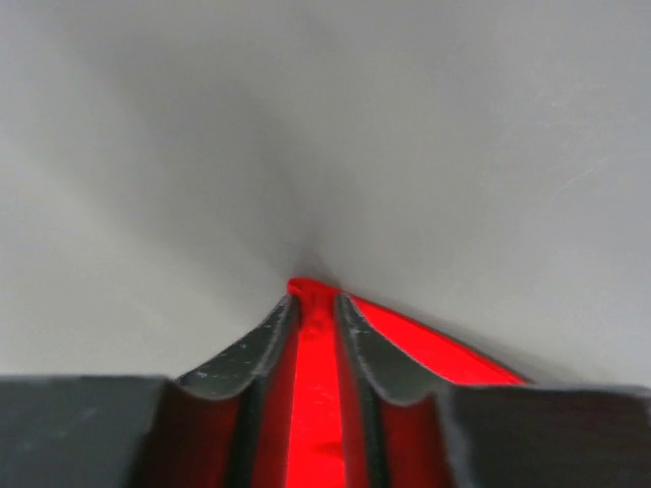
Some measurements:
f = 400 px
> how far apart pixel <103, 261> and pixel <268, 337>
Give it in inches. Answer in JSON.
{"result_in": 3.7}
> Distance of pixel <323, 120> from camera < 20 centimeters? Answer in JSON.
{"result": true}
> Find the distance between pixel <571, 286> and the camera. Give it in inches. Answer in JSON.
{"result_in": 5.4}
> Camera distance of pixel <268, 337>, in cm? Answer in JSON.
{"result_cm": 9.9}
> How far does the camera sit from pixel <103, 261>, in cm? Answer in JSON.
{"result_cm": 15.6}
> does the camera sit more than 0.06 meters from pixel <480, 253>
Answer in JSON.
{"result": true}
